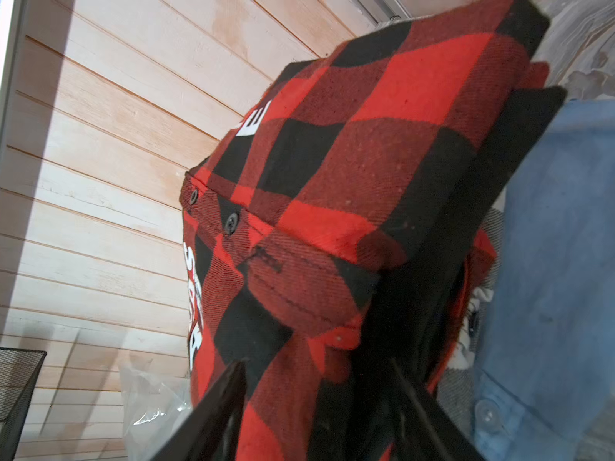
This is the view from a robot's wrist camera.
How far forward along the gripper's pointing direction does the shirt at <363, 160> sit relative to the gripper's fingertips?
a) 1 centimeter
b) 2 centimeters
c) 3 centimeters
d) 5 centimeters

c

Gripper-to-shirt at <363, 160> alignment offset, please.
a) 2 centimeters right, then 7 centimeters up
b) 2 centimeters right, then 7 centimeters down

a

